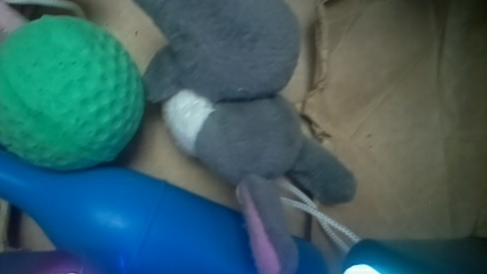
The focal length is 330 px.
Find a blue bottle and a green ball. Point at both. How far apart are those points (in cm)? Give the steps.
Blue bottle: pixel (152, 237), depth ≈ 8.4 cm
Green ball: pixel (63, 92), depth ≈ 7.6 cm
Difference across the image ≈ 4.0 cm
Depth difference = 8.4 - 7.6 = 0.8 cm
Straight-line distance = sqrt(difference across the image^2 + depth difference^2) = sqrt(4.0^2 + 0.8^2) = 4.1 cm
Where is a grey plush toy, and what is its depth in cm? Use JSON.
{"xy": [222, 59], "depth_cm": 8.3}
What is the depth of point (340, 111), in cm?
11.9
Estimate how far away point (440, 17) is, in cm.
11.9
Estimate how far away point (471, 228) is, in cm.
11.9
